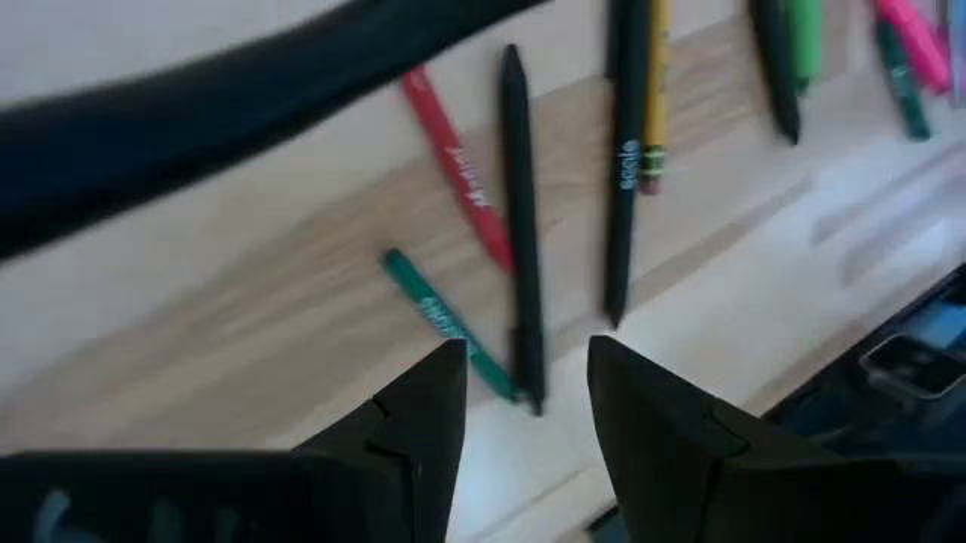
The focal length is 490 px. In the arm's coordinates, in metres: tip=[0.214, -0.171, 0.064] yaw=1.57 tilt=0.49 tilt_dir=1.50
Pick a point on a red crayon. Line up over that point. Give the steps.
Red crayon: at (458, 166)
Where the gripper would land: (418, 264)
Gap right in the picture ≈ 0.017 m
Gap up in the picture ≈ 0.032 m
Picture right, in the arm's axes = (cos(yaw), sin(yaw)) = (cos(1.57), sin(1.57)) = (0.001, 1.000)
Picture up, in the arm's axes = (-sin(yaw), cos(yaw)) = (-1.000, 0.001)
Move = gap right × picture right + gap up × picture up = 0.017 × (0.001, 1.000) + 0.032 × (-1.000, 0.001) = (-0.032, 0.017) m
New position = tip + move = (0.214, -0.171) + (-0.032, 0.017) = (0.182, -0.154) m
Length of the move = √((-0.032)² + 0.017²) = 0.036 m
Lined up to begin with (within 0.02 m)? 0.036 ≥ 0.02, so no
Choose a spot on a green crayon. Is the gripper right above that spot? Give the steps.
Green crayon: at (420, 293)
Where the gripper would land: (418, 264)
Gap right in the picture ≈ 0.000 m
Gap up in the picture ≈ -0.010 m
Picture right, in the arm's axes = (cos(yaw), sin(yaw)) = (cos(1.57), sin(1.57)) = (0.001, 1.000)
Picture up, in the arm's axes = (-sin(yaw), cos(yaw)) = (-1.000, 0.001)
Move = gap right × picture right + gap up × picture up = 0.000 × (0.001, 1.000) + (-0.010) × (-1.000, 0.001) = (0.010, 0.000) m
New position = tip + move = (0.214, -0.171) + (0.010, 0.000) = (0.224, -0.171) m
Length of the move = √(0.010² + 0.000²) = 0.010 m
Lined up (within 0.02 m)? 0.010 < 0.02, so yes
